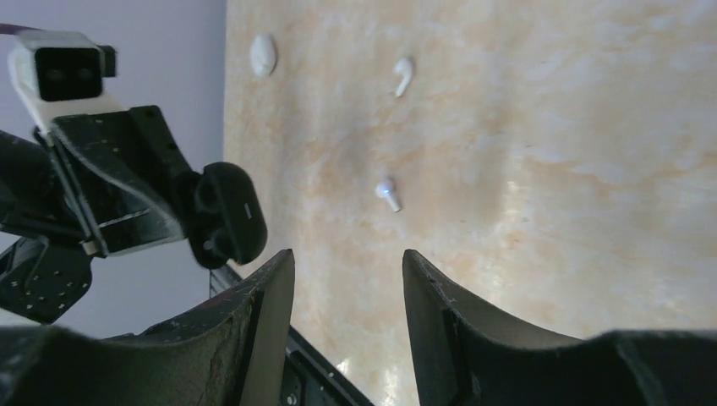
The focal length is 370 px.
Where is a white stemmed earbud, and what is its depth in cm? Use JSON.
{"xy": [404, 65], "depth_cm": 30.0}
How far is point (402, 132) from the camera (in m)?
0.319
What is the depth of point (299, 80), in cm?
45.3
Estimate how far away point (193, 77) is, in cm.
68.6
